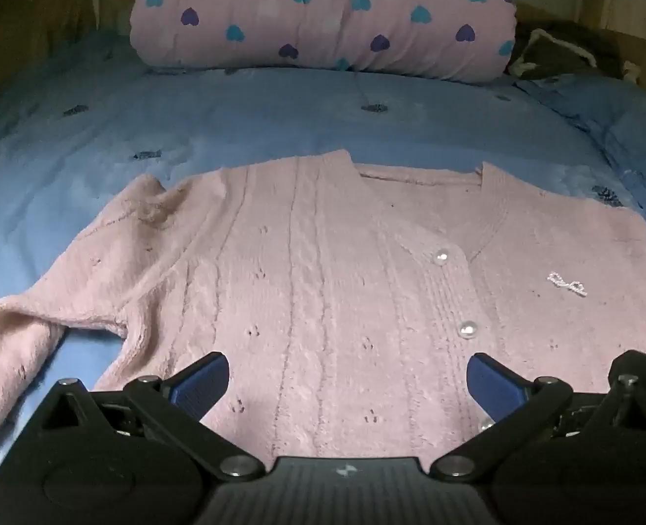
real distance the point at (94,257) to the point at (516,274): 32 centimeters.
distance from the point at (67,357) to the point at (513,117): 73 centimeters.
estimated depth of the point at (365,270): 26 centimeters.
